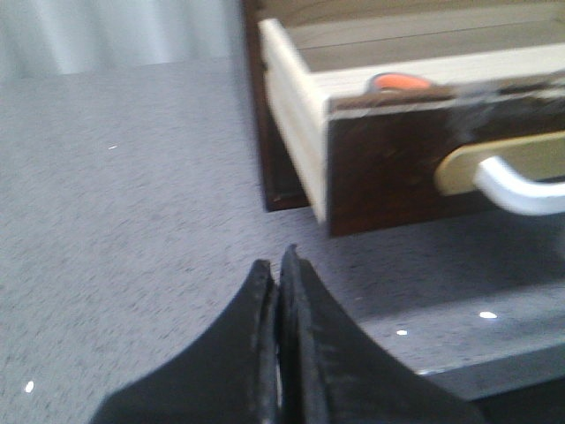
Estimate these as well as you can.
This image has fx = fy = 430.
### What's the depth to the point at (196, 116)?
0.585 m.

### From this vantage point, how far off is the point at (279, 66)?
0.280 m.

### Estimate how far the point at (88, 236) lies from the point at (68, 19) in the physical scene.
0.449 m.

